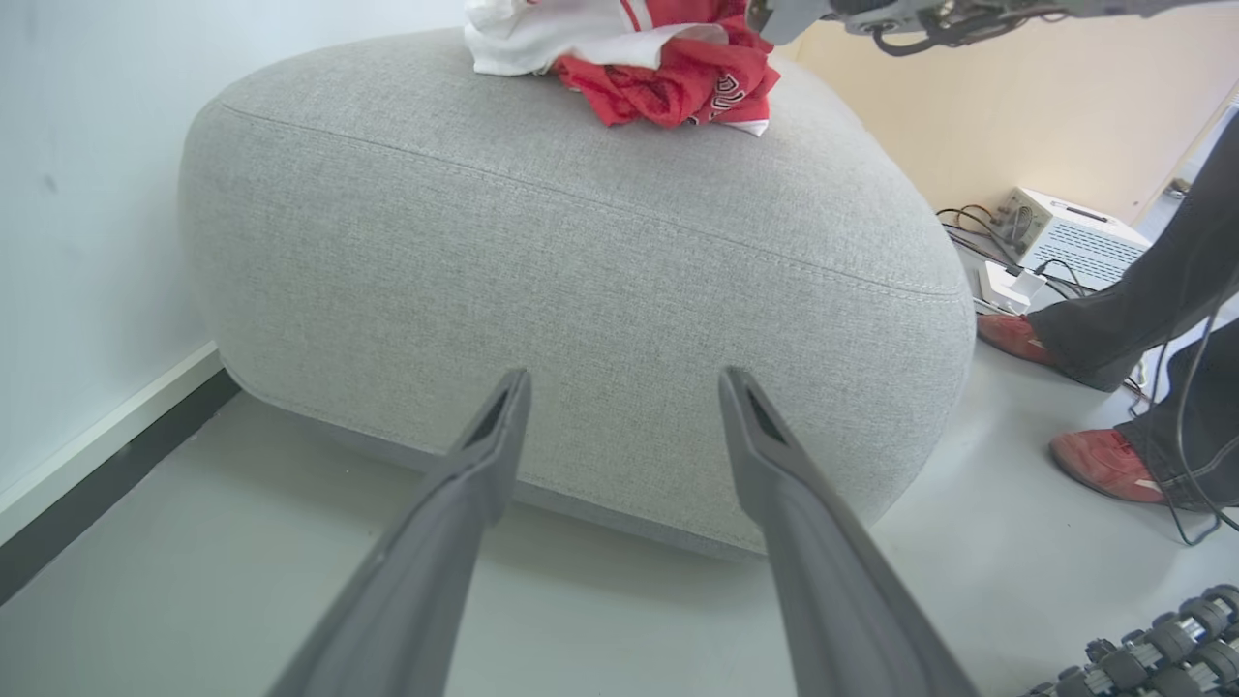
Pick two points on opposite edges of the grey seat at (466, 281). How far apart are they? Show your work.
Actual size ≈ 49.7 cm
Endpoints: (187, 254), (972, 330)
Size in pixels = sqrt((972 - 187)^2 + (330 - 254)^2) = 789 px
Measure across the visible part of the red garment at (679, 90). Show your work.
Actual size ≈ 11.1 cm
Endpoints: (595, 111), (773, 68)
Size in pixels = sqrt((773 - 595)^2 + (111 - 68)^2) = 183 px
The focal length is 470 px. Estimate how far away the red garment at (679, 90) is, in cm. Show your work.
Distance from the camera = focal length * actual size / size in pixels = 470 * 11.1 / 183 = 28.5 cm
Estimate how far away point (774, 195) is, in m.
0.278
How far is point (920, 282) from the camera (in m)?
0.271
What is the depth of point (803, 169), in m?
0.300
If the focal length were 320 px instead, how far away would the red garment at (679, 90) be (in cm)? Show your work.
Distance from the camera = focal length * actual size / size in pixels = 320 * 11.1 / 183 = 19.4 cm
